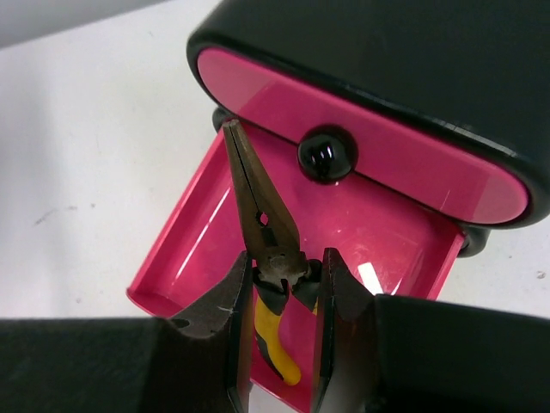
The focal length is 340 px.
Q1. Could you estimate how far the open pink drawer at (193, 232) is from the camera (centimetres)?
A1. 25.2 cm

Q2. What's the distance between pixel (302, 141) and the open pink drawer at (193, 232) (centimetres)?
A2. 12.2 cm

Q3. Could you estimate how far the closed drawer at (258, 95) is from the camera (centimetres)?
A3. 18.2 cm

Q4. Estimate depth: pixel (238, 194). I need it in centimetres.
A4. 12.9 cm

